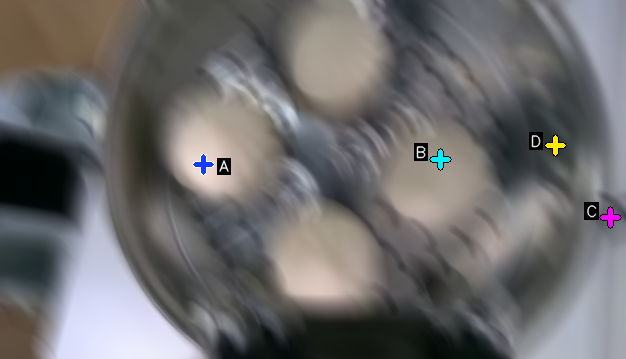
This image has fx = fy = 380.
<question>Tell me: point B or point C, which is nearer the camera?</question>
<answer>Point B.</answer>
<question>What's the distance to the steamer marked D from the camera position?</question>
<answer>0.234 m.</answer>
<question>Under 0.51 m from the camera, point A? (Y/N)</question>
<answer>Y.</answer>
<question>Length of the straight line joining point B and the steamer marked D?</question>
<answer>0.075 m.</answer>
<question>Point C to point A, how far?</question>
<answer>0.466 m.</answer>
